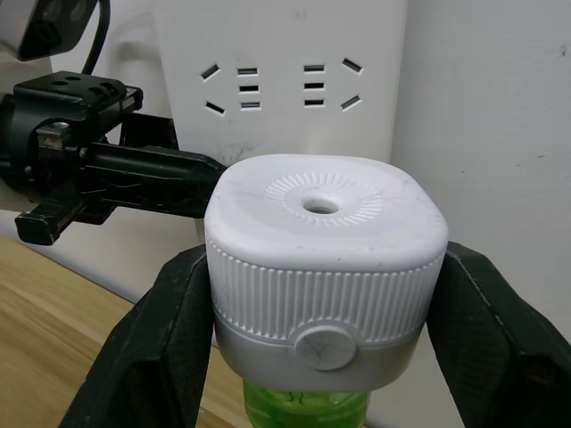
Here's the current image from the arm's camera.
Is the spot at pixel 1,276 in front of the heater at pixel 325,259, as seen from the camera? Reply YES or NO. NO
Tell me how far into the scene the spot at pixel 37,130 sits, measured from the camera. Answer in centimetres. Somewhere near 12.4 cm.
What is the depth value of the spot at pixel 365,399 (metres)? Estimated at 0.097 m.
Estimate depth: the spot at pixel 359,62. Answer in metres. 0.113 m.
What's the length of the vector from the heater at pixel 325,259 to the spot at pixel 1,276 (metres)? About 0.476 m.
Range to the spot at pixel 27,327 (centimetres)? Its depth is about 34.7 cm.
